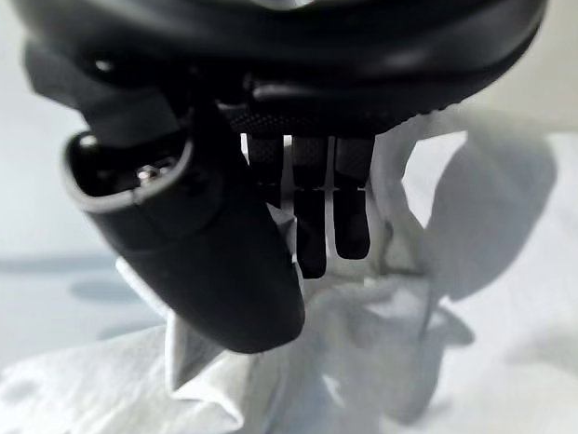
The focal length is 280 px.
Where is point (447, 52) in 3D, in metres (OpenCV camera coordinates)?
(0.029, -0.030, 0.052)

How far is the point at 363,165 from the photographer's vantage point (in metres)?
0.131

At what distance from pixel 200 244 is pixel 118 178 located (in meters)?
0.022

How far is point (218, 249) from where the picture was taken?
7.0 cm

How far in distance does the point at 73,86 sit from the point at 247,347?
0.088 meters

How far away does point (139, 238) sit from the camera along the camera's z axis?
6.3 centimetres

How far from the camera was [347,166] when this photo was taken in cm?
13.1

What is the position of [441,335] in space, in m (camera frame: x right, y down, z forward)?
(0.097, 0.075, 0.176)

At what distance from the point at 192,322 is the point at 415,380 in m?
0.144

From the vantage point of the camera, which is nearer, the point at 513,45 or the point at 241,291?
the point at 513,45

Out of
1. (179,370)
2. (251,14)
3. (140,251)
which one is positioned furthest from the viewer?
(179,370)

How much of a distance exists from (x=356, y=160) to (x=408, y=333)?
0.369 feet

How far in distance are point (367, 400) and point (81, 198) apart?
0.558ft

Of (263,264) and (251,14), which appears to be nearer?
(251,14)

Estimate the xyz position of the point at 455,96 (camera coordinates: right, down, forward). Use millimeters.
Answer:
(37, -27, 63)

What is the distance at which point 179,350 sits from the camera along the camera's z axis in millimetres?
132

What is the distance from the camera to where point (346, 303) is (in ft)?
0.575

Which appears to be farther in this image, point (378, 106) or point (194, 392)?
point (194, 392)

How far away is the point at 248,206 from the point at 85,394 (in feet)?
0.690

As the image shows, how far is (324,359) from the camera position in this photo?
0.539ft

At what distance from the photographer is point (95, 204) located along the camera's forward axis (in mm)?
56

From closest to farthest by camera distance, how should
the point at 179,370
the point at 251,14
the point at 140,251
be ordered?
the point at 251,14 < the point at 140,251 < the point at 179,370

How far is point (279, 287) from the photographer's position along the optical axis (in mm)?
89
